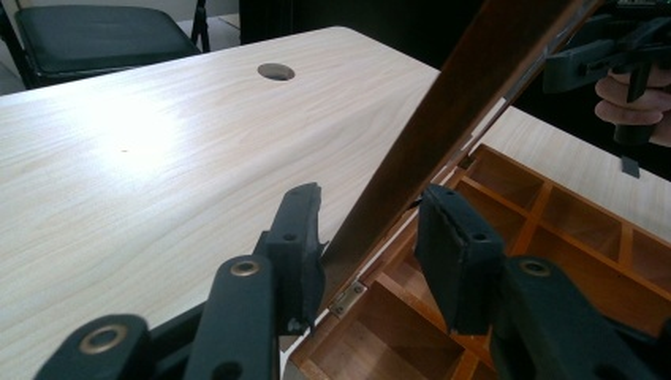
need distance the point at column 638, row 309 to the hinge at column 348, row 300
In mm, please. Return JSON.
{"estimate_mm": 212}
need distance the point at column 78, row 231 to the point at column 70, row 73
In mm, please. Return JSON.
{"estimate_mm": 784}
need distance the point at column 70, row 56 to the point at column 483, row 214
In mm, please. Return JSON.
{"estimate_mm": 980}
